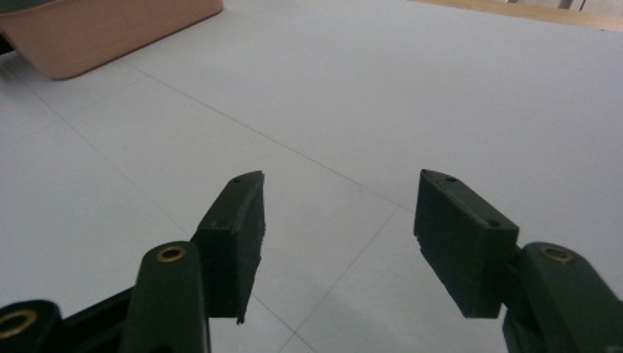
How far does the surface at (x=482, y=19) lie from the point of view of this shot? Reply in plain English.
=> 35.1 centimeters from the camera.
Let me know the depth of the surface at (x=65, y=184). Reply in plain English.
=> 23.7 centimeters.
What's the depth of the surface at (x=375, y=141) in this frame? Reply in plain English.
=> 23.4 centimeters, roughly.
